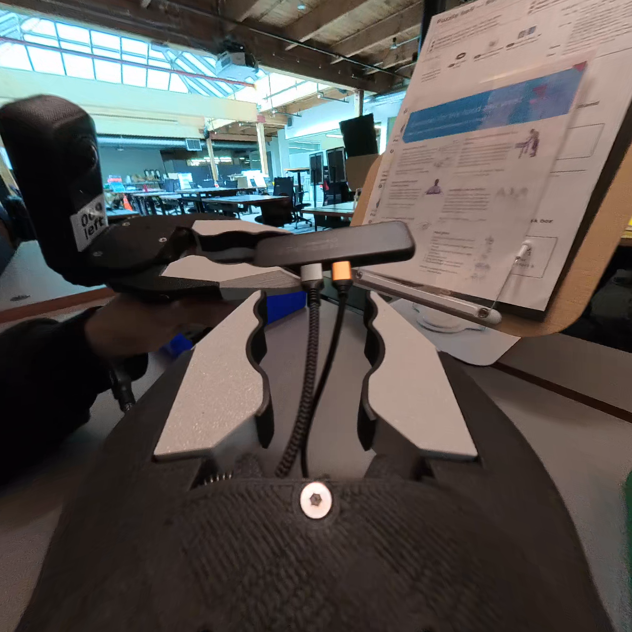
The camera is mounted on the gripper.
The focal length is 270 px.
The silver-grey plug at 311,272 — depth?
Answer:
18.5 cm
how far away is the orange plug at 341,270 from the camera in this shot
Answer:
18.2 cm
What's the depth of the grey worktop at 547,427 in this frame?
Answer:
28.9 cm
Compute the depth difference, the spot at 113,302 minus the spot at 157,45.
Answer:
-387.8 cm
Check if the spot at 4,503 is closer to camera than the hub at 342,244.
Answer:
no
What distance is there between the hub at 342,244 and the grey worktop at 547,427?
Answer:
30.6 cm
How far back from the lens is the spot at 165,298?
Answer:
17.9 cm
